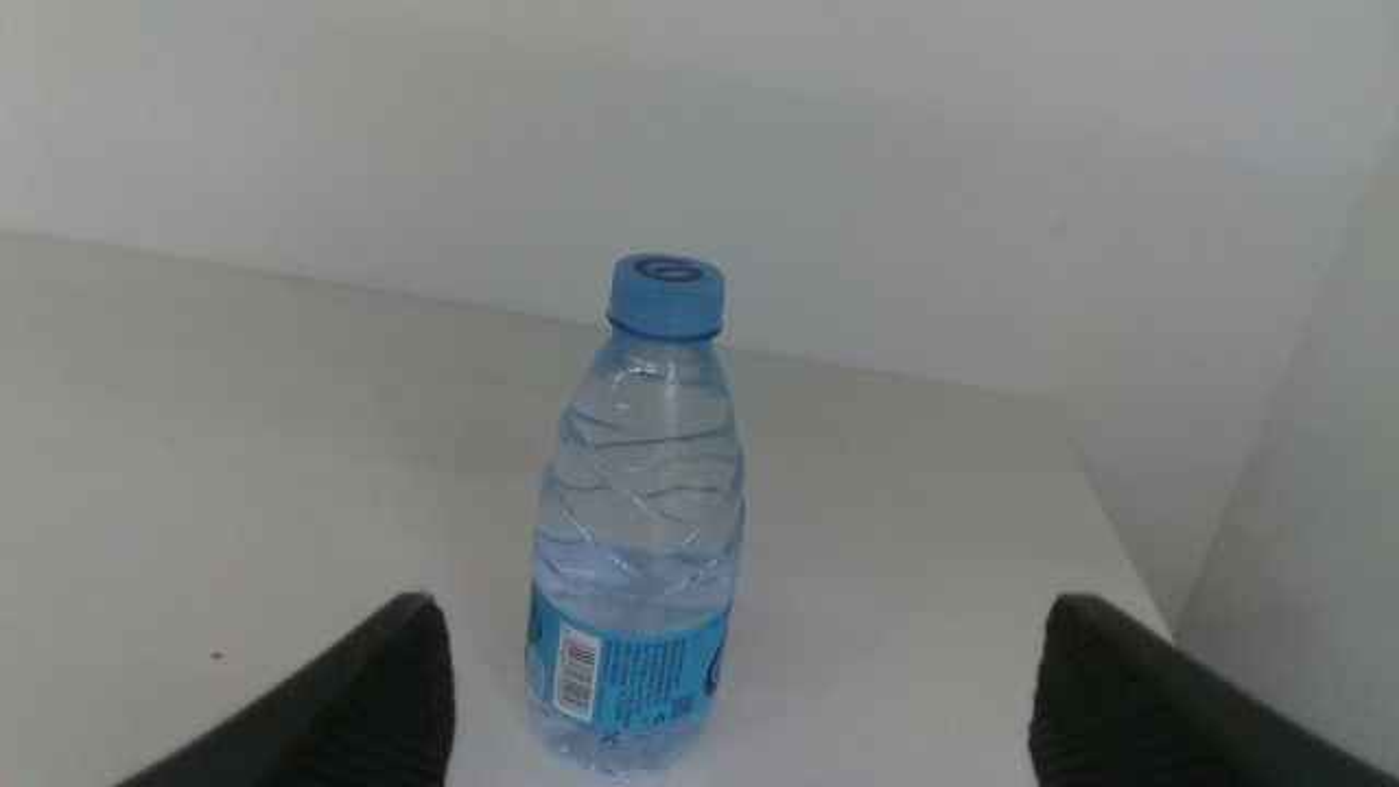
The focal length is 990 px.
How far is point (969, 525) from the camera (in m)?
0.497
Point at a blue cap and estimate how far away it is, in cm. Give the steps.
Location: (667, 287)
Edge pixels: (613, 290), (722, 304)
Size in pixels = √((722 - 613)² + (304 - 290)²) = 110 px
True size ≈ 3.0 cm
Distance = focal length × true size / size in pixels = 990 × 3.0 / 110 = 27.0 cm
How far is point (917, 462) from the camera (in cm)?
54.9
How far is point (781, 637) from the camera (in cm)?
39.4
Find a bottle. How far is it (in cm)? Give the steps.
Location: (639, 534)
Edge pixels: (541, 501), (741, 527)
Size in pixels = √((741 - 541)² + (527 - 501)²) = 202 px
True size ≈ 5.9 cm
Distance = focal length × true size / size in pixels = 990 × 5.9 / 202 = 28.9 cm
